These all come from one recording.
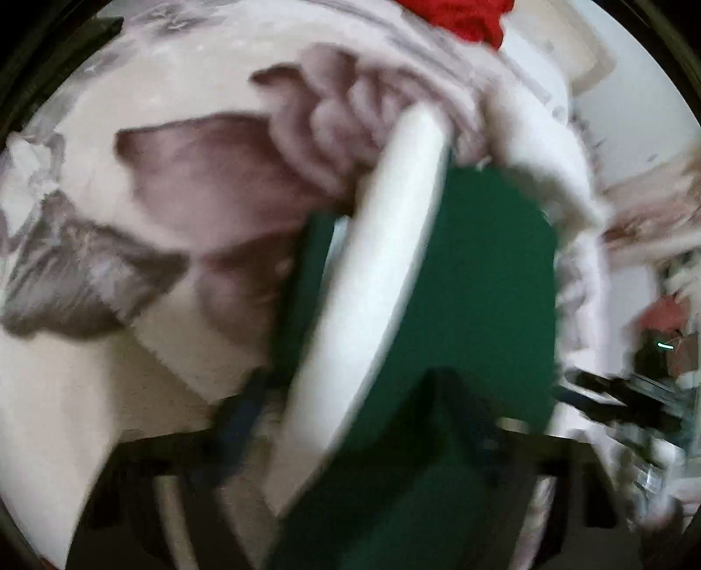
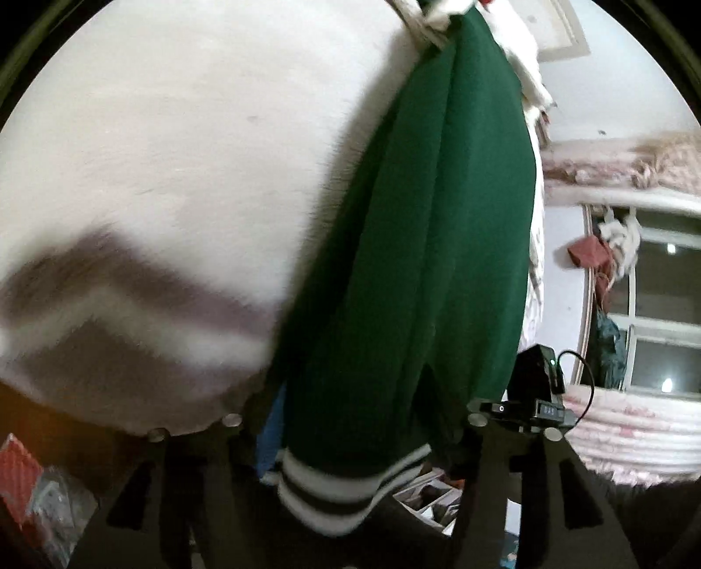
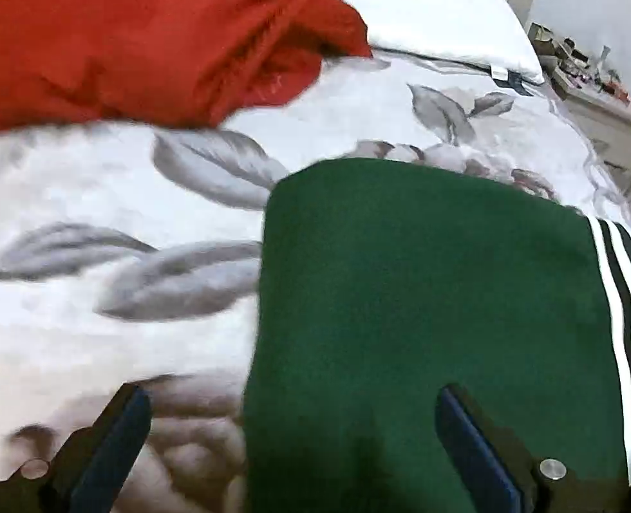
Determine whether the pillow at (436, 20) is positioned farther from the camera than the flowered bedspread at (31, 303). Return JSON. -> {"result": true}
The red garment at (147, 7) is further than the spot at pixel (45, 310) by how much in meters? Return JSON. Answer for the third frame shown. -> {"result_m": 0.132}
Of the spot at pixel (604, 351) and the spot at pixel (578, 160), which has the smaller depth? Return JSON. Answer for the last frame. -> {"result": "spot at pixel (604, 351)"}
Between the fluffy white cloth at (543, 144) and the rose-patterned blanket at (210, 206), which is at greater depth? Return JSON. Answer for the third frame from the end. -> {"result": "fluffy white cloth"}
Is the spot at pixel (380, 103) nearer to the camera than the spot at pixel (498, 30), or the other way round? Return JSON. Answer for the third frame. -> {"result": "spot at pixel (380, 103)"}
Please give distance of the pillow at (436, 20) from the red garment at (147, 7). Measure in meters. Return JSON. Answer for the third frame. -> {"result_m": 0.578}
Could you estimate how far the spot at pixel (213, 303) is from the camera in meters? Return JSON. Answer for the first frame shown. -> {"result_m": 0.135}
